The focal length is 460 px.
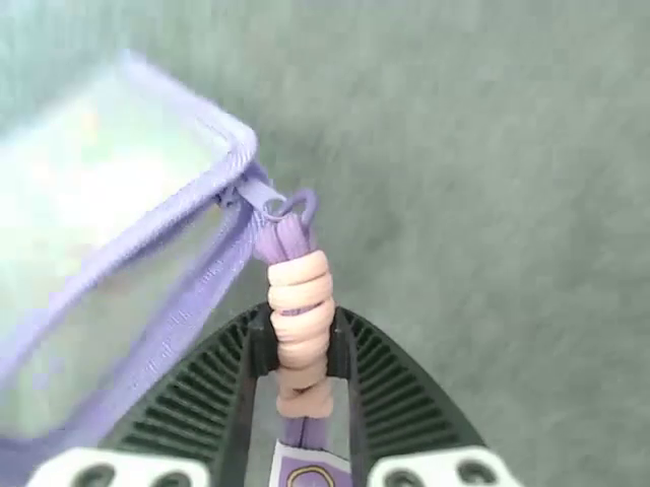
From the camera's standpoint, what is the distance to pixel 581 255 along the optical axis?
0.916 feet

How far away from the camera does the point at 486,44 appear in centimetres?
30.6

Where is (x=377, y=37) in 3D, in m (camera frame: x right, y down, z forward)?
(0.028, -0.139, 0.307)

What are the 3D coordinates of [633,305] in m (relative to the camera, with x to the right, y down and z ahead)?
(0.177, 0.037, 0.273)

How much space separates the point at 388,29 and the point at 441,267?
0.163 metres

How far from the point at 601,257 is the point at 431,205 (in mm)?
107

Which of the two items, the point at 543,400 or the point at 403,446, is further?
the point at 543,400

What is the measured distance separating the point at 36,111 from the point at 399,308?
0.264m

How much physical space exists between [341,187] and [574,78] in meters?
0.170

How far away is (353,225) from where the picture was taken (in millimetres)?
283

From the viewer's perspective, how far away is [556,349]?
0.880 feet

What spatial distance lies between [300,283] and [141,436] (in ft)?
0.190

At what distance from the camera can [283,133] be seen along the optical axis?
0.966 ft

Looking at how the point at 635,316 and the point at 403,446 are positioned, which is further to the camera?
the point at 635,316

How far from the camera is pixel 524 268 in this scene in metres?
0.278

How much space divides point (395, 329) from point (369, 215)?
2.79 inches

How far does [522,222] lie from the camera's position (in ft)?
0.929

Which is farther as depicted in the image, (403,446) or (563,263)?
(563,263)

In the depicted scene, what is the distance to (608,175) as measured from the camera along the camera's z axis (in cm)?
28.9

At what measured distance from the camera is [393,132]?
295mm

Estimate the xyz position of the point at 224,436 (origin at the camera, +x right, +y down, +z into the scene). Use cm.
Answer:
(-2.0, 3.5, 8.4)
